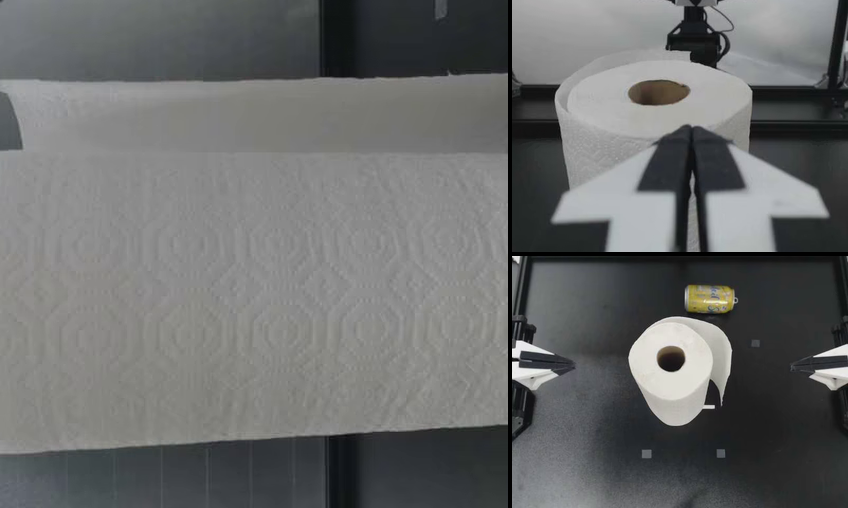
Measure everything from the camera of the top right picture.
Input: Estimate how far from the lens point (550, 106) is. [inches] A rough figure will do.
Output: approx. 32 in
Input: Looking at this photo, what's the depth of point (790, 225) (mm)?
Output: approx. 63 mm
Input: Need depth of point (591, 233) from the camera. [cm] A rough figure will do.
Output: approx. 6 cm
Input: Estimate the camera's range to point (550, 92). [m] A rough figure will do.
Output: approx. 0.87 m
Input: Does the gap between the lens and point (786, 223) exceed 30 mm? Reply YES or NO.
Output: YES
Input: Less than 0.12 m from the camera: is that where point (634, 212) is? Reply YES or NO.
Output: YES
